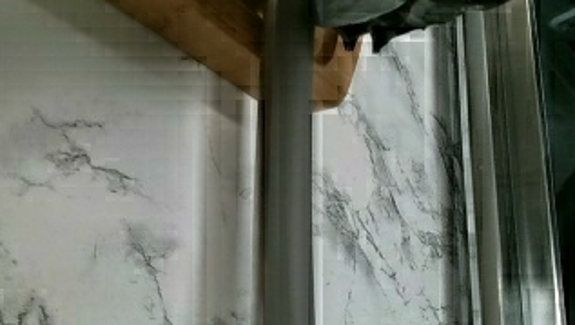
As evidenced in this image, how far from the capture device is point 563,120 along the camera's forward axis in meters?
0.411

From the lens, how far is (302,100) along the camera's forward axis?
157 mm

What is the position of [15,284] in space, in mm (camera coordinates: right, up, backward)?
(-62, -28, -128)

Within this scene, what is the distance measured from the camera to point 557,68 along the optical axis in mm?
419

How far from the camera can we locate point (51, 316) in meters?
0.134

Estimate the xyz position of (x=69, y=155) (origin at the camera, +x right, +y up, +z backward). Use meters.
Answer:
(-0.056, 0.002, -0.142)

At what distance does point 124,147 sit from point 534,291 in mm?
227

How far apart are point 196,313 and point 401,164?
0.493ft

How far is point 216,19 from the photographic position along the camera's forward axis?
0.165 metres

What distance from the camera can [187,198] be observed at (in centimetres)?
17.1

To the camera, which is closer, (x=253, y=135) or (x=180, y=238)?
(x=180, y=238)

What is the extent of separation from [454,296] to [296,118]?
196 mm

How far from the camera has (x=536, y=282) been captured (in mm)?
291

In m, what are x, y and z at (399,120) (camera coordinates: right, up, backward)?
(0.058, 0.022, -0.291)

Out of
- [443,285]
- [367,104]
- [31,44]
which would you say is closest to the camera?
[31,44]

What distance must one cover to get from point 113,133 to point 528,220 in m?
0.229

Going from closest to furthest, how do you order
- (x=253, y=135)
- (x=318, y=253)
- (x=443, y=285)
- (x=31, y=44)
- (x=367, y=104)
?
1. (x=31, y=44)
2. (x=253, y=135)
3. (x=318, y=253)
4. (x=367, y=104)
5. (x=443, y=285)

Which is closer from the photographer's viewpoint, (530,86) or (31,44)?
(31,44)

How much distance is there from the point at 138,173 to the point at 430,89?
8.42 inches

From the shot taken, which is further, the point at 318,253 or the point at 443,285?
the point at 443,285

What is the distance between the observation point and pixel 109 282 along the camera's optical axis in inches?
5.78

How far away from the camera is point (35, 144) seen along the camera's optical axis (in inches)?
5.33

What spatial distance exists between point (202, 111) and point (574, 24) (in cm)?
30.9
